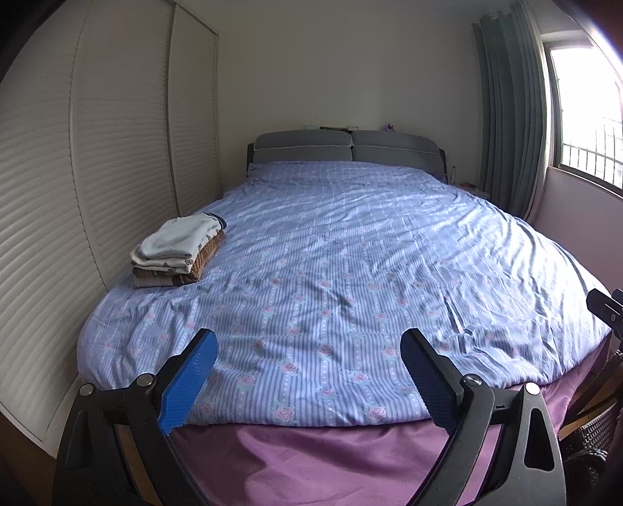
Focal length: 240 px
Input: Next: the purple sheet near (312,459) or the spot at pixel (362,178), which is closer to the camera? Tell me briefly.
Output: Looks like the purple sheet near (312,459).
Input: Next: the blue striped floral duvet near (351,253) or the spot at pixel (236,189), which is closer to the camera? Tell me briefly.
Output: Looks like the blue striped floral duvet near (351,253).
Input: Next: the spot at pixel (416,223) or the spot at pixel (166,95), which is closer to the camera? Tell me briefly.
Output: Looks like the spot at pixel (416,223).
